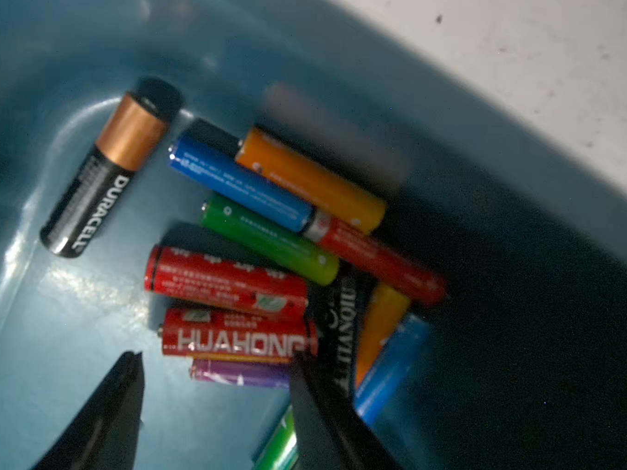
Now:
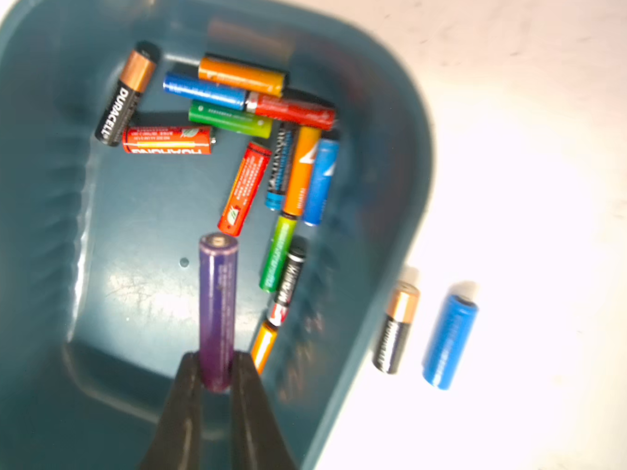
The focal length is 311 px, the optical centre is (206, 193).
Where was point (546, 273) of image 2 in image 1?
out of view
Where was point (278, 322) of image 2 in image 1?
out of view
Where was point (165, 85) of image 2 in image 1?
[173, 157]
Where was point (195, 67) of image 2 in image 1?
[232, 141]
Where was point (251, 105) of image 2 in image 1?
[315, 230]
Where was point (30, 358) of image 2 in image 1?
out of view
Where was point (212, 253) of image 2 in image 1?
moved
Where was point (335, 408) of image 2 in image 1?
out of view
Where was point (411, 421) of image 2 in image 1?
out of view
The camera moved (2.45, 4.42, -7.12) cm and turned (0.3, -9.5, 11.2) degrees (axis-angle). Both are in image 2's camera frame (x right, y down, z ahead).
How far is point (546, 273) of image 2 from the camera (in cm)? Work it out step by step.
Same point in image 1: out of view, so can't triangulate
Estimated depth ≈ 16.2 cm
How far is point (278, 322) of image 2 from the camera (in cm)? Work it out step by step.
Same point in image 1: out of view, so can't triangulate
Estimated depth ≈ 17.8 cm
